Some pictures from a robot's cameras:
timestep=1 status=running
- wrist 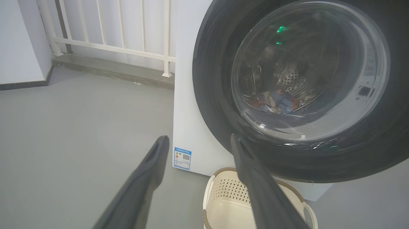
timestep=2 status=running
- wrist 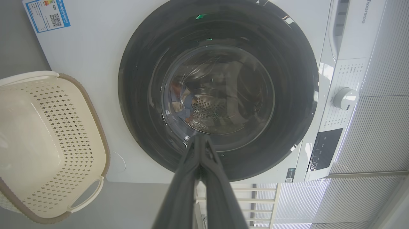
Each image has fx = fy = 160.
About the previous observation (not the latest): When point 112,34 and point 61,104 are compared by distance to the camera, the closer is point 61,104.
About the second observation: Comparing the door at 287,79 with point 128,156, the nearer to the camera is the door at 287,79.
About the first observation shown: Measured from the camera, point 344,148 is 40.2 cm away.
